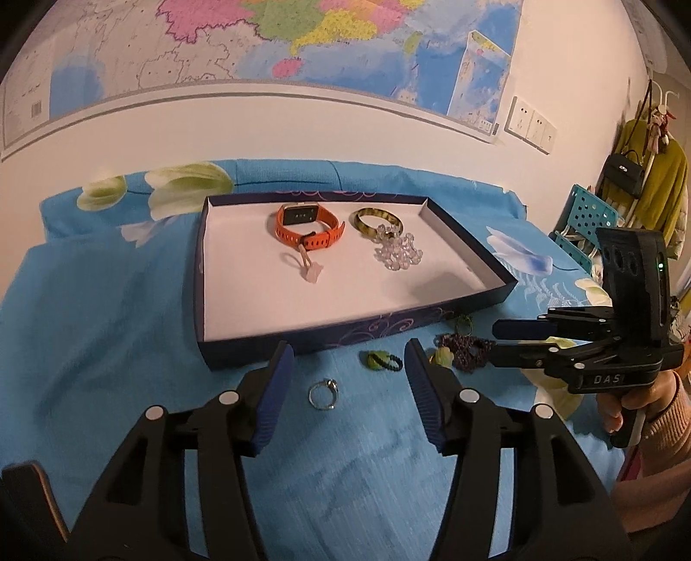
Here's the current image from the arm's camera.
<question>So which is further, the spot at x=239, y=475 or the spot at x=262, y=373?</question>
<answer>The spot at x=262, y=373.</answer>
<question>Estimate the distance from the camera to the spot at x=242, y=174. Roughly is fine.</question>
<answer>31 cm.</answer>
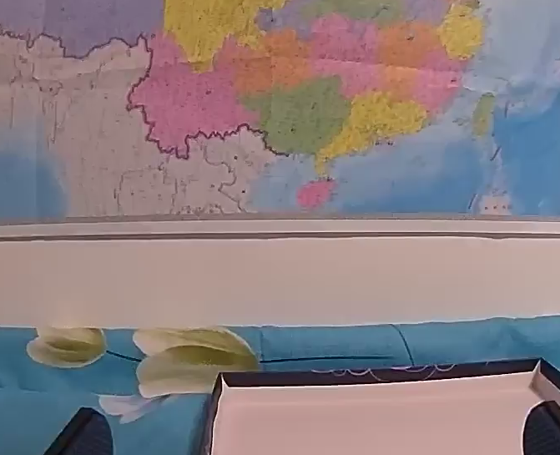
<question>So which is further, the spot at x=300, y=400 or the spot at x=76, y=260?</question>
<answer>The spot at x=76, y=260.</answer>
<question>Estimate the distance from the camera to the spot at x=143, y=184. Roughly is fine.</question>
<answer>49 cm.</answer>
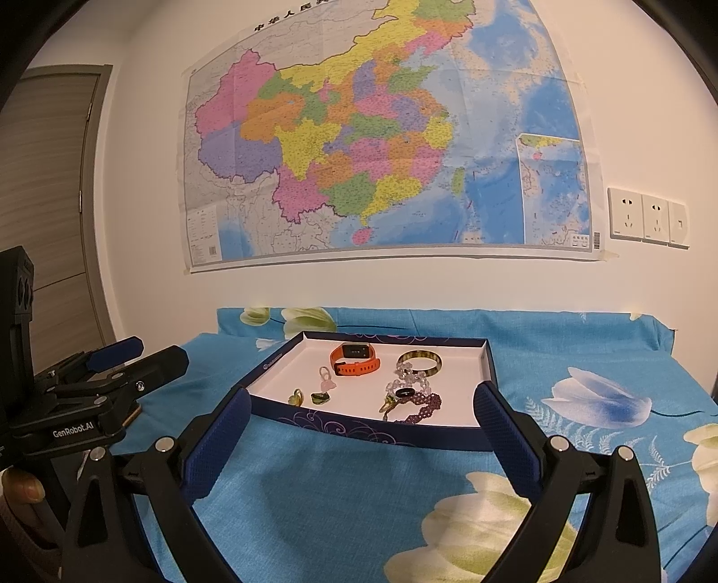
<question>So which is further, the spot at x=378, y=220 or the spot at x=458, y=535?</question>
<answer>The spot at x=378, y=220.</answer>
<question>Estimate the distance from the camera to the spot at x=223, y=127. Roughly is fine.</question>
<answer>49 cm.</answer>
